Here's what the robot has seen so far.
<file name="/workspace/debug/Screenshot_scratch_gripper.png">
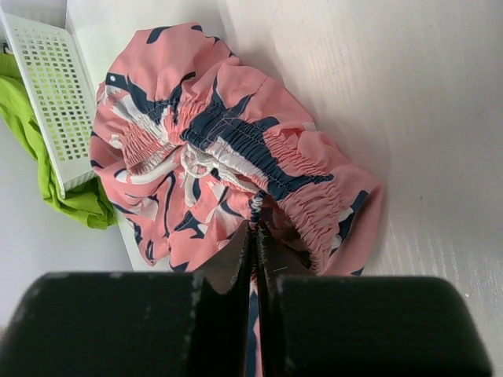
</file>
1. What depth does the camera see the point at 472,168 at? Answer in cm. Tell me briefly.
That's 14.3 cm.
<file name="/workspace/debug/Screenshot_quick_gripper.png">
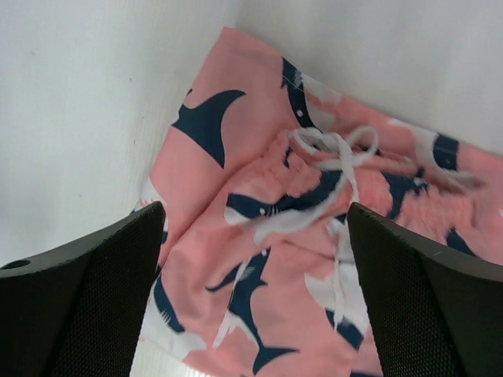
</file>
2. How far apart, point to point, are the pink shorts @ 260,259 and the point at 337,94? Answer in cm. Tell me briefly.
13.7 cm or so.
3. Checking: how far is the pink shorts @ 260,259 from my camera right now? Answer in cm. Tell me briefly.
The camera is 23.3 cm from the pink shorts @ 260,259.
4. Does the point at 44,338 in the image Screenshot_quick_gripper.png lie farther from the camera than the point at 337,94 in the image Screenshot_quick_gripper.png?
No
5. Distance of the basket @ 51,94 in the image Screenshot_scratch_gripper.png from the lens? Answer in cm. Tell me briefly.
That's 55.4 cm.
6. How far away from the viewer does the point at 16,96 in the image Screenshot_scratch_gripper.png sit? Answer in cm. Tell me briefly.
It's about 65.1 cm away.
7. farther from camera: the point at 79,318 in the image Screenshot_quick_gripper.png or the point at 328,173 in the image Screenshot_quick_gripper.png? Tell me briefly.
Farther: the point at 328,173 in the image Screenshot_quick_gripper.png
